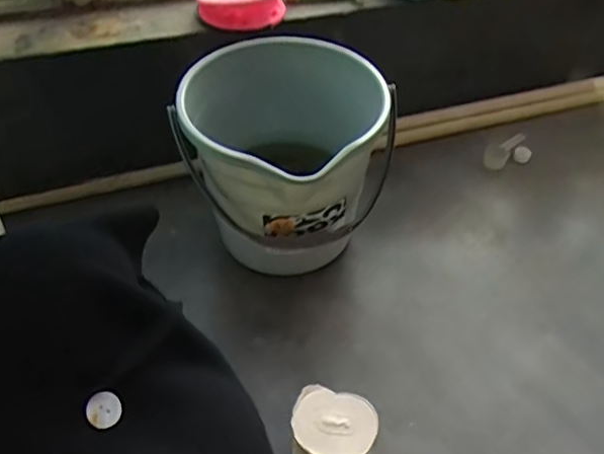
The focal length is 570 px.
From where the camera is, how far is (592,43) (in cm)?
119.2

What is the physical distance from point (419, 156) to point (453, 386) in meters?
0.447

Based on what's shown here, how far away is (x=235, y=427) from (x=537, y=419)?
1.832ft

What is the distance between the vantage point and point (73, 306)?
346 mm

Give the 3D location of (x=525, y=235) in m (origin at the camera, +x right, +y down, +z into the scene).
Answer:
(0.396, 0.015, 1.003)

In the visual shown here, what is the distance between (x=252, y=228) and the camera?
81.6cm

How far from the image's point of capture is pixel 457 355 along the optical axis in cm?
83.2

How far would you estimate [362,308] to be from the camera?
0.876 meters

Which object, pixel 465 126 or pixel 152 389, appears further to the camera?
pixel 465 126

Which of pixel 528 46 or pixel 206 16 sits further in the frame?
pixel 528 46

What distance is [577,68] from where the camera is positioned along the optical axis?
4.021 feet

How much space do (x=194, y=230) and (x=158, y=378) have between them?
690 millimetres

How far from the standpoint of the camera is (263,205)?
77.5 cm

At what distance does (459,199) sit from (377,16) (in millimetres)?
359

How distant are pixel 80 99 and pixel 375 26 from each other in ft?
1.710

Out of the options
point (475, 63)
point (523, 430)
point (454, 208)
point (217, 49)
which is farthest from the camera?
point (475, 63)

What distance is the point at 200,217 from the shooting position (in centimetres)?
103.4

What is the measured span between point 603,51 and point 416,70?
0.431 metres

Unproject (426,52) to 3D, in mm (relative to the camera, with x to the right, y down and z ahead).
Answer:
(244, -342, 1108)

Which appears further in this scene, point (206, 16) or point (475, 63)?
point (475, 63)

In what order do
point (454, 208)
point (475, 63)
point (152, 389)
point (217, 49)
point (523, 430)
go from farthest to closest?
1. point (475, 63)
2. point (454, 208)
3. point (217, 49)
4. point (523, 430)
5. point (152, 389)

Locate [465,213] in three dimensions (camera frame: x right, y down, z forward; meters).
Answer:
(0.296, -0.025, 1.023)

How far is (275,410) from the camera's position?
2.543 ft
